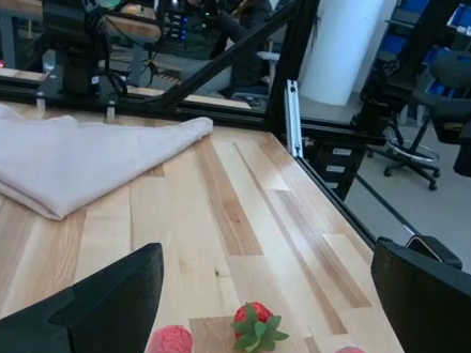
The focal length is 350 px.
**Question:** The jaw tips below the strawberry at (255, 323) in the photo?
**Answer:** No.

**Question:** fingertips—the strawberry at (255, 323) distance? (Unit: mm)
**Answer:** I'd put it at 155 mm.

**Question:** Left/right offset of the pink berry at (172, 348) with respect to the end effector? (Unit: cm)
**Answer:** Roughly 5.0 cm left for the pink berry at (172, 348).

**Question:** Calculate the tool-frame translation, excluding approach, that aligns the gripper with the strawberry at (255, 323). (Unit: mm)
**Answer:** To line the gripper up with the strawberry at (255, 323) in its own frame, it should move 5 mm right and 114 mm down.

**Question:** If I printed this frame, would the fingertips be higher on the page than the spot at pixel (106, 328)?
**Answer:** Yes.

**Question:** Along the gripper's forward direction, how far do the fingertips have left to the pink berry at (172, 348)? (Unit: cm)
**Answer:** 8.0 cm or so.

